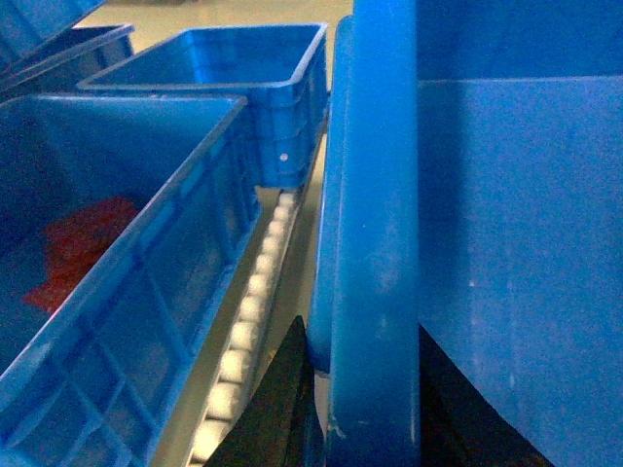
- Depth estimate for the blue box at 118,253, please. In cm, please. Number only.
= 25.0
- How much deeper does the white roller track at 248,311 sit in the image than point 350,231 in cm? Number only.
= 36.0
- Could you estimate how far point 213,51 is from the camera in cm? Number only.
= 85.0
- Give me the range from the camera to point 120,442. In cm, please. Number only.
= 26.3
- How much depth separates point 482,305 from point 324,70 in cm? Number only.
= 46.5
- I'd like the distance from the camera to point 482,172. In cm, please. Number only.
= 25.1
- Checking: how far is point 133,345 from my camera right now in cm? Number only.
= 27.5
